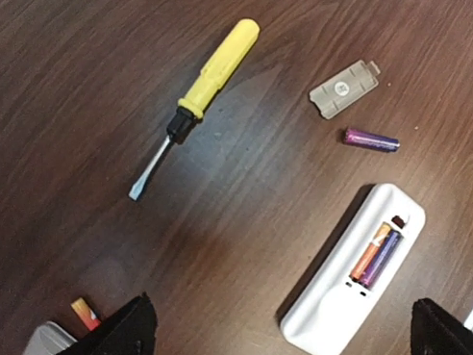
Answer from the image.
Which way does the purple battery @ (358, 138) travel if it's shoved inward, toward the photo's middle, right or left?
Left
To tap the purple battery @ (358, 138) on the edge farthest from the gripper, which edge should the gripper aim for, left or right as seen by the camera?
Right
